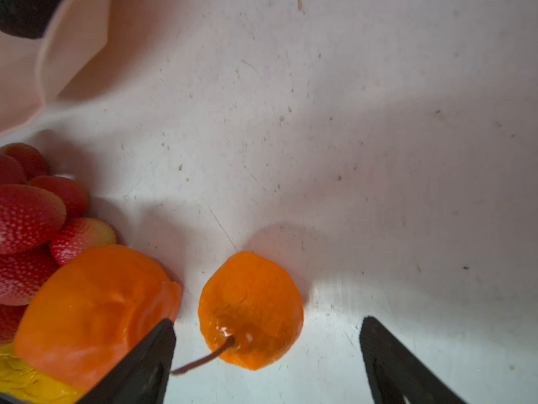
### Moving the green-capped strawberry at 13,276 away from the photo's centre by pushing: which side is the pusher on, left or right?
right

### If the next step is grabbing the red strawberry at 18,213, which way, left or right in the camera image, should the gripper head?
left

